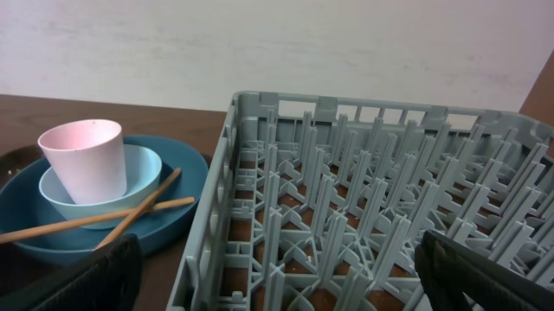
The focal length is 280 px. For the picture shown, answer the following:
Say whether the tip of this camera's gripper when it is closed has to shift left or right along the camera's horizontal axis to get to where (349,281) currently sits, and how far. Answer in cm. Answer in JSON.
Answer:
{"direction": "right", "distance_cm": 6.6}

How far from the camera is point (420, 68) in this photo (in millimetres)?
570

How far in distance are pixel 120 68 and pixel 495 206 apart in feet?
2.255

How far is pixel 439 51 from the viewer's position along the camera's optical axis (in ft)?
1.811

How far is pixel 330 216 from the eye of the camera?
34.1cm

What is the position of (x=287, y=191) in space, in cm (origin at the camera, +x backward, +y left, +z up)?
(-37.3, -1.8, -4.9)

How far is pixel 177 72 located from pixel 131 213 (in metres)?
0.374

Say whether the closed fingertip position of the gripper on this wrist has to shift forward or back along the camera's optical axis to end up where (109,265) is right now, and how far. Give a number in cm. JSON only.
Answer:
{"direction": "back", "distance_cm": 1.7}

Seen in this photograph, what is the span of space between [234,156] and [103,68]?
39.9 cm

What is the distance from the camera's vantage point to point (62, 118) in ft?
1.732

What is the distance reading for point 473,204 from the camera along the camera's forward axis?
0.294 m

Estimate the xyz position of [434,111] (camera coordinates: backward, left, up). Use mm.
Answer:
(-426, -245, 66)

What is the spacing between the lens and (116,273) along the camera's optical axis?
8.1cm

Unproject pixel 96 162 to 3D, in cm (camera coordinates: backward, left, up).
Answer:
(-28.7, 18.3, -0.9)

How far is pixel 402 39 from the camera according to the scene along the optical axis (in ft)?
1.776

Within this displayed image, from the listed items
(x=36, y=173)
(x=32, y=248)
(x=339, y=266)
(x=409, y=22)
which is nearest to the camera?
(x=32, y=248)

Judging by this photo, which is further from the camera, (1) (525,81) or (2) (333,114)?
(1) (525,81)

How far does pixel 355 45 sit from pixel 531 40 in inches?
13.39

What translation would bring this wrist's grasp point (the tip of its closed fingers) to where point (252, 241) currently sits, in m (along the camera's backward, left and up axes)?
(-0.195, 0.023, -0.055)

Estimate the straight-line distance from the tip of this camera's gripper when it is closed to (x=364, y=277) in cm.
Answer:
18.1

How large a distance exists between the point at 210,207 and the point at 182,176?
6.99 inches

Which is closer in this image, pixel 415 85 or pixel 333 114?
pixel 333 114

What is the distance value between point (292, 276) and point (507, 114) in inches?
16.88

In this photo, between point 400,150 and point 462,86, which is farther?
point 462,86

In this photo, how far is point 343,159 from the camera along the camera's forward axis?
40.9cm

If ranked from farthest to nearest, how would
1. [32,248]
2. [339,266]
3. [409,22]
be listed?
1. [409,22]
2. [339,266]
3. [32,248]

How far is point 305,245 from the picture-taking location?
0.977 ft
